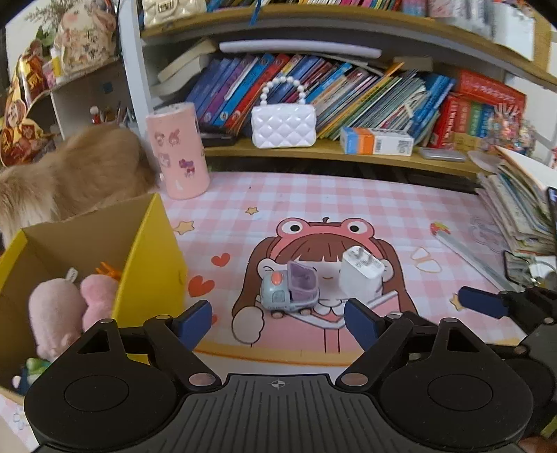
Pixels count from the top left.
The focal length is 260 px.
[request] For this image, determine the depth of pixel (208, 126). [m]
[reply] It's about 0.54 m away.
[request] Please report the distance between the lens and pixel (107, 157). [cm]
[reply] I'd say 42 cm.
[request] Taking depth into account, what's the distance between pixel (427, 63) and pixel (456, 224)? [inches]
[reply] Approximately 15 in.
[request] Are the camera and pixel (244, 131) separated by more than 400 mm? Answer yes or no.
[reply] yes
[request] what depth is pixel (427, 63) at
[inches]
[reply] Roughly 16 in.
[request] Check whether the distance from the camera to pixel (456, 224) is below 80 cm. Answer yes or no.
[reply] yes
